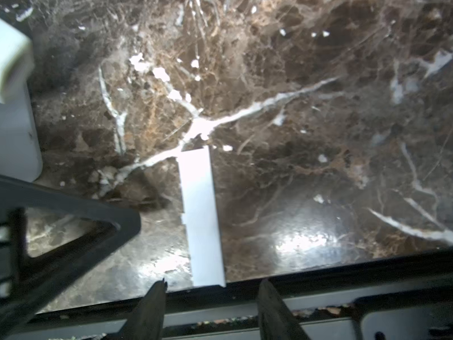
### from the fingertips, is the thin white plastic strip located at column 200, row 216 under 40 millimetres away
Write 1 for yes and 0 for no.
0

